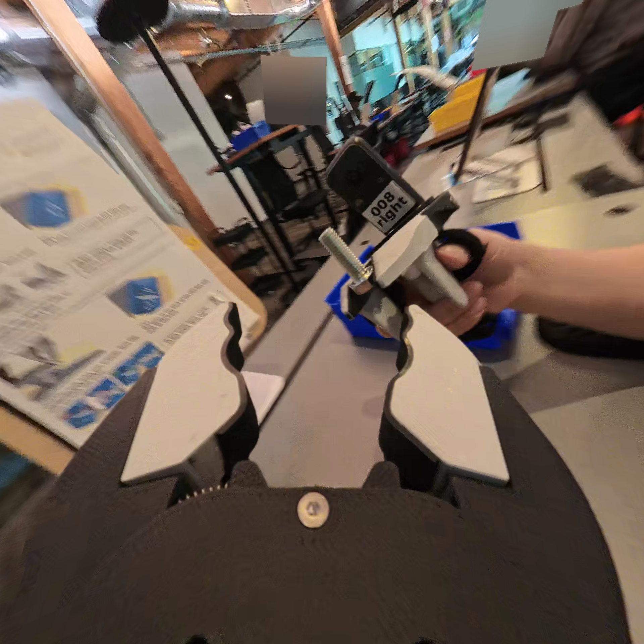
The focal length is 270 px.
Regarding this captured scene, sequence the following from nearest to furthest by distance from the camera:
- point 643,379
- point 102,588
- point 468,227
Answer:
point 102,588 < point 643,379 < point 468,227

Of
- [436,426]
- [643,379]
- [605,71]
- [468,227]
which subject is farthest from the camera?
[605,71]

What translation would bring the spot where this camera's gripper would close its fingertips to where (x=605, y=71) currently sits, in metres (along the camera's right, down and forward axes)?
(1.409, -1.233, 1.196)

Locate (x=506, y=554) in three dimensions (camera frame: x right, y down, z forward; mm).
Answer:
(31, 39, 45)

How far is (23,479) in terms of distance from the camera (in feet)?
7.219

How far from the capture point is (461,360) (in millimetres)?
90

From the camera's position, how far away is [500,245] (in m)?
0.213

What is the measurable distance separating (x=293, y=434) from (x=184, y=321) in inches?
9.71

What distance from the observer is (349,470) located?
35.1 centimetres

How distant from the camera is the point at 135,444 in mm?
65

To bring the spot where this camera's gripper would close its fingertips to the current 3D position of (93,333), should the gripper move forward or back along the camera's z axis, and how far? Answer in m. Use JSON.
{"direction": "forward", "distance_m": 0.200}

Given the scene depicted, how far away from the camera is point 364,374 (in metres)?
0.467

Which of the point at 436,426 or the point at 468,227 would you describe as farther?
the point at 468,227

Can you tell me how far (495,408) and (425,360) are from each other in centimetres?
2.3

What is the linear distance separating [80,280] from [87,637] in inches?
16.86

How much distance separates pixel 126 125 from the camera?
92.27 inches

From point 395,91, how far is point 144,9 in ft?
14.350

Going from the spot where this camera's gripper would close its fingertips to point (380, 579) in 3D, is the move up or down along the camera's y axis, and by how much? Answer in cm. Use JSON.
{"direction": "down", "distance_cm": 4.9}

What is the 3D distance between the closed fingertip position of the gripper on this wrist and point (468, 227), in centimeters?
79.3

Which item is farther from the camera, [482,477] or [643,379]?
[643,379]

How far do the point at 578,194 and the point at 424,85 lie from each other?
19.844ft

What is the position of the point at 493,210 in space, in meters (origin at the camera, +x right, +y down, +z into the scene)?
(0.492, -0.319, 0.775)

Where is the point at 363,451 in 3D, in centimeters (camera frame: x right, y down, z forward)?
(5.6, 17.4, 36.3)

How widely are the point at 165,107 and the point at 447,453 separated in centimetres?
620.1

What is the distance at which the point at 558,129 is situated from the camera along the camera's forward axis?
1.036m

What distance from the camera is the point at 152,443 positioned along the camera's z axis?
0.065 metres

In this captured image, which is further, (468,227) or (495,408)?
(468,227)
